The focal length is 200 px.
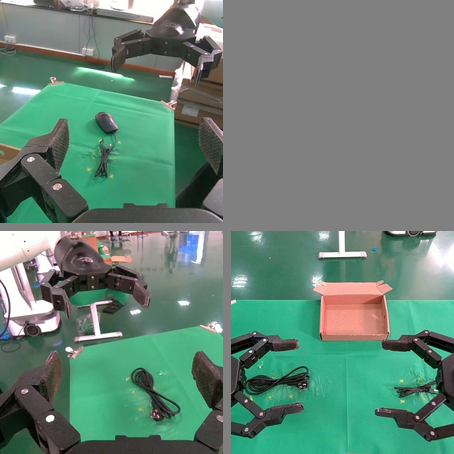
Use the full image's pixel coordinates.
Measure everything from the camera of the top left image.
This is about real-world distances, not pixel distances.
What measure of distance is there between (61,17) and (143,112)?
264.9cm

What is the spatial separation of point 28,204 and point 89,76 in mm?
2383

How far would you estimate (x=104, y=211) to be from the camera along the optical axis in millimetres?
72

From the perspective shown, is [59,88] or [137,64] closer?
[59,88]

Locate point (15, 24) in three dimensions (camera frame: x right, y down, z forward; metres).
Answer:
(-1.461, -1.345, 3.175)

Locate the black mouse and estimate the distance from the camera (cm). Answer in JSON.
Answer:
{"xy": [106, 122], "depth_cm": 73.0}

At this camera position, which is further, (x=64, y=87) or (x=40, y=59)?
(x=40, y=59)

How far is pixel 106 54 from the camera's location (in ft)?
10.023

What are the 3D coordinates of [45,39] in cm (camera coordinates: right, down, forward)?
(-101.3, -111.2, 318.6)

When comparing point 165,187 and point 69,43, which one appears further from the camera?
point 69,43

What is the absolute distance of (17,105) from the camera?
212.2cm

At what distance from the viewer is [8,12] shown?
311.2cm

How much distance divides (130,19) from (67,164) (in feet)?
8.389

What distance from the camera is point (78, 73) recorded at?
2815 mm

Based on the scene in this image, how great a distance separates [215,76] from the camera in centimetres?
163.0

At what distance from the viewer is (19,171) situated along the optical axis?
106mm

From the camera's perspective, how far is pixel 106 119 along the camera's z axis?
735 mm

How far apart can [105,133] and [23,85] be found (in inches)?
81.22
